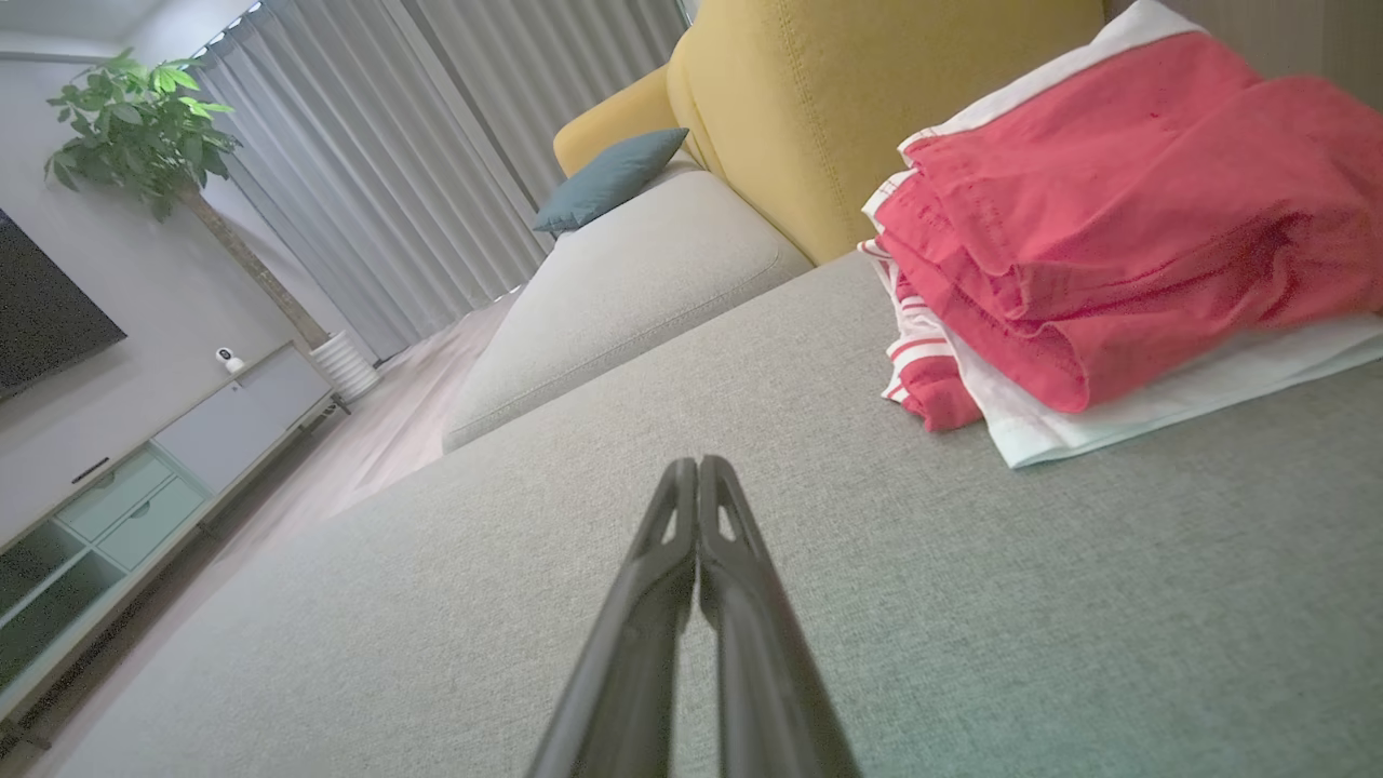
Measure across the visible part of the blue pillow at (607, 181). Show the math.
Actual span ~ 53.6 cm
Opposite edges: (546, 231), (673, 129)
Span in the image = sqrt((673 - 546)**2 + (231 - 129)**2) = 163 px
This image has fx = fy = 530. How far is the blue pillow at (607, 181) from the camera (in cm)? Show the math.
Depth = focal length * actual span / span in the image = 530 * 53.6 / 163 = 174.3 cm
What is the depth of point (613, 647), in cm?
6.7
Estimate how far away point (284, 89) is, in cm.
309.9
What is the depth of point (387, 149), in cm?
331.9
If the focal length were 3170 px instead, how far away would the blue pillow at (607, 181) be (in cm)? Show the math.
Depth = focal length * actual span / span in the image = 3170 * 53.6 / 163 = 1042.4 cm
